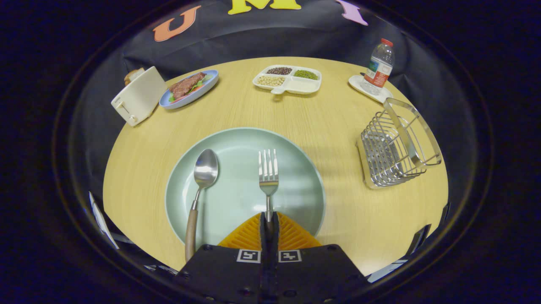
**Given the tabletop located at <337, 114> and the fork located at <268, 175>, return the one farther from the camera.**
The tabletop

**Is the separation between the pale green plate located at <236, 143> and the camera under 33 cm? Write 1 for yes and 0 for no.**
1

**In this picture, how far from the camera is the spot at pixel <255, 181> in centimeters? Round it.**
17 cm

**From the camera, how far is the spoon located at <202, 185> in centimeters? Round it.**
16 cm

**Let me know the depth of the divided tray located at <288, 78>. I need it in centimeters. Round it.**
28 cm

**What's the distance to the spot at pixel <198, 137> from the camera position in centimeters? Round it.**
22 cm

**Checking: how far is the spot at pixel <209, 212> from my camera right now in centimeters? Round it.**
15 cm

**How far away does the blue plate located at <193, 96> sit from the point where this was shot in centimeters? Round it.**
26 cm

